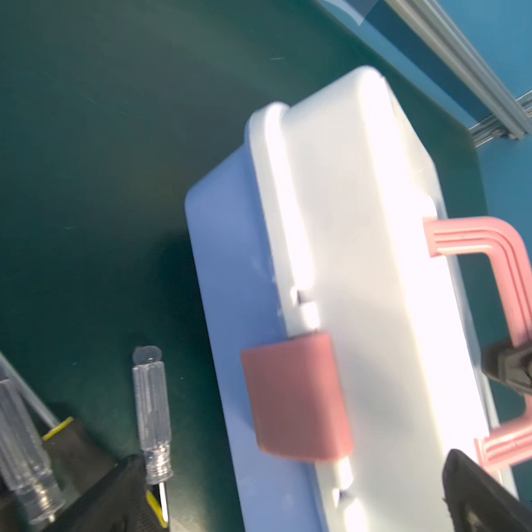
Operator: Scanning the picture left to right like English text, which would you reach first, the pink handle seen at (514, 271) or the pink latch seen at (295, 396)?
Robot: the pink latch
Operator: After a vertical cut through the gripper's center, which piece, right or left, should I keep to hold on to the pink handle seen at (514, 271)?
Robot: right
